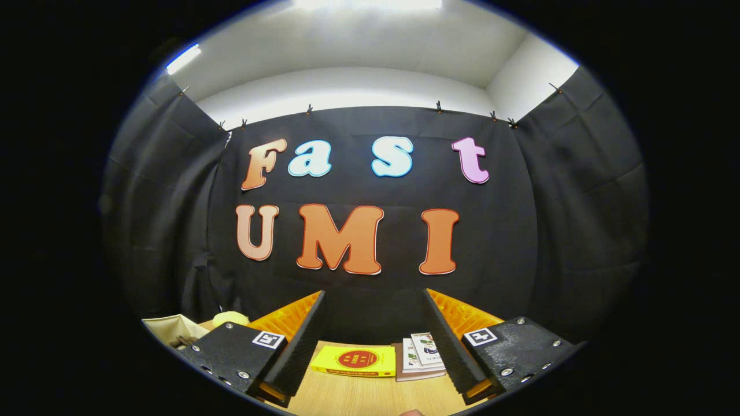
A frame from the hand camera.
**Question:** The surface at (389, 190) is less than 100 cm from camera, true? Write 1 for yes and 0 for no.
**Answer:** 1

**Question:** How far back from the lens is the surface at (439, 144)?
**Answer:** 86.6 cm

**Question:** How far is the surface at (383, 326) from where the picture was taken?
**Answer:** 70.1 cm

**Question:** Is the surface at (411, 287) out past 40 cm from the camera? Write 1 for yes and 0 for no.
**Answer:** 1

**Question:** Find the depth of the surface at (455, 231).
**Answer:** 77.4 cm

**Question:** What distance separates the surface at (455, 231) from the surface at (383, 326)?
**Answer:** 57.9 cm

